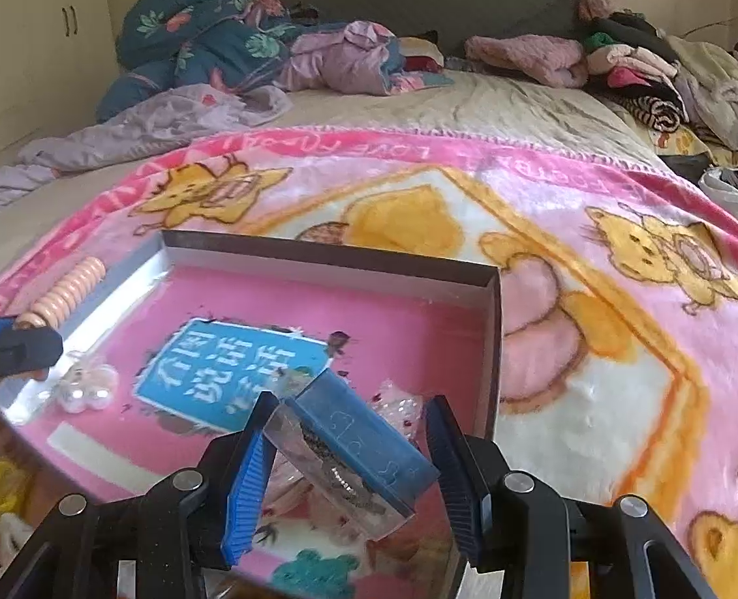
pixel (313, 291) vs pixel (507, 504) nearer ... Pixel (507, 504).
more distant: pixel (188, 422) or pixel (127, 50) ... Pixel (127, 50).
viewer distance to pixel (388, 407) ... 19.2 cm.
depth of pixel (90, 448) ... 19.6 cm.
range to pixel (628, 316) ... 27.7 cm.
